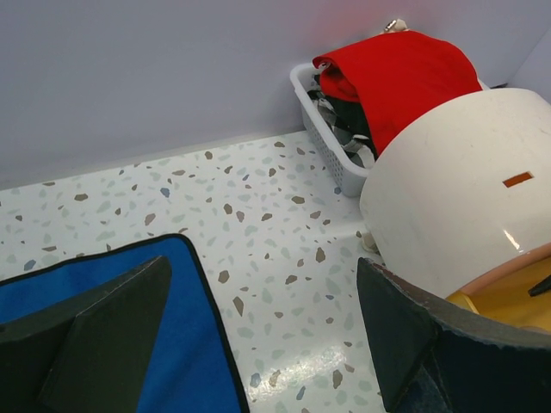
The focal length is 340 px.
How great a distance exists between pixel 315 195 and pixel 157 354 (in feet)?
1.052

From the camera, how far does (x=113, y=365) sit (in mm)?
96

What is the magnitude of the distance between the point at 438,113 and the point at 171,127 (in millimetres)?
422

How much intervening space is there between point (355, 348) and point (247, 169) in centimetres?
32.1

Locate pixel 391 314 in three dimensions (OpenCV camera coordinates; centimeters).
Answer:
(3.4, 3.3, 10.4)

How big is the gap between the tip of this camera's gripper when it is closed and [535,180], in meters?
0.246

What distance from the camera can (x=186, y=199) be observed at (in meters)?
0.519

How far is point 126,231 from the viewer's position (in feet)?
1.560

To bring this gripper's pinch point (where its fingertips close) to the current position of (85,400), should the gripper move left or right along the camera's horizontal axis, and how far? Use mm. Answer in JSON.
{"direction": "left", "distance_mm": 41}

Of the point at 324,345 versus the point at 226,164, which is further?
the point at 226,164

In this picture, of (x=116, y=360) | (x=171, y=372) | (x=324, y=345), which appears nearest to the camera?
(x=116, y=360)

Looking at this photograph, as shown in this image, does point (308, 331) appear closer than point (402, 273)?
No

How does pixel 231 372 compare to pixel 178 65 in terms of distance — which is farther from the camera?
pixel 178 65

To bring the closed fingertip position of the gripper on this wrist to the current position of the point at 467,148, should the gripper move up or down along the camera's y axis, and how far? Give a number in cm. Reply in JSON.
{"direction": "up", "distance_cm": 7.9}

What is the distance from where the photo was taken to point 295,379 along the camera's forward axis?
386 mm

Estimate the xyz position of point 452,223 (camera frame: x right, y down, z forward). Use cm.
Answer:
(15.2, 1.2, 29.6)

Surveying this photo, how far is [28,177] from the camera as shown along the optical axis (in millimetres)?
518

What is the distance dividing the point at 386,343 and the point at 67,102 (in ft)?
1.760

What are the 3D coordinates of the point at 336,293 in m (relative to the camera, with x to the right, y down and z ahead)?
(0.074, 0.114, 0.453)

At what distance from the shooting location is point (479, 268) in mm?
265

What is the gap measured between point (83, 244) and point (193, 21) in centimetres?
34.1

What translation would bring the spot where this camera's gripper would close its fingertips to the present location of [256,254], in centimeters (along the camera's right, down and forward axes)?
(-2.6, 3.9, 32.8)

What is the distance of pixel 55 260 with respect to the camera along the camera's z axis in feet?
1.444

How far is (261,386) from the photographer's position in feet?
1.239

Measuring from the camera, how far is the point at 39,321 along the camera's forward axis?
0.259 feet

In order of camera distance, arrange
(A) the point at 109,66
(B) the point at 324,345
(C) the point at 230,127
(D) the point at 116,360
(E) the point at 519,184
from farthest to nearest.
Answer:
(C) the point at 230,127 → (A) the point at 109,66 → (B) the point at 324,345 → (E) the point at 519,184 → (D) the point at 116,360

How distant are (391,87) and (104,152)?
463 millimetres
